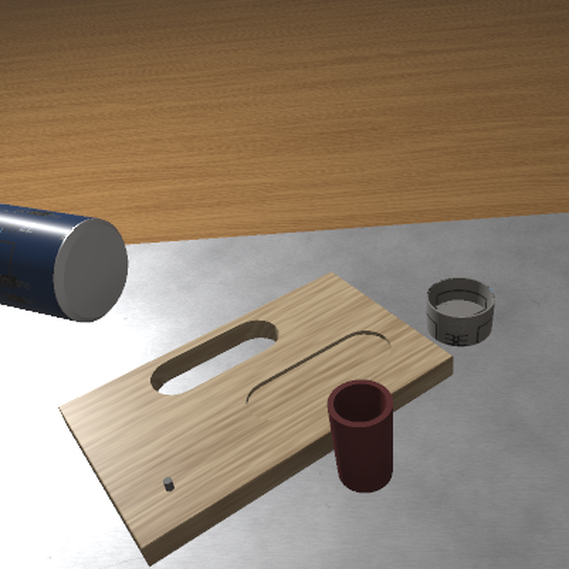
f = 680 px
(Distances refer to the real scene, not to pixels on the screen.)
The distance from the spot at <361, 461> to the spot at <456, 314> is 6.0 in.
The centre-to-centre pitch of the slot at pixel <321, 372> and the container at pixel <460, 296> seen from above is 4.1 in.
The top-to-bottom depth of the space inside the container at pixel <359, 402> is 1.8 in.
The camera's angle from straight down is 55°.
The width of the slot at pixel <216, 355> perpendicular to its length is 1.3 in.
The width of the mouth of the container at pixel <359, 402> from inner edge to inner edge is 1.0 in.
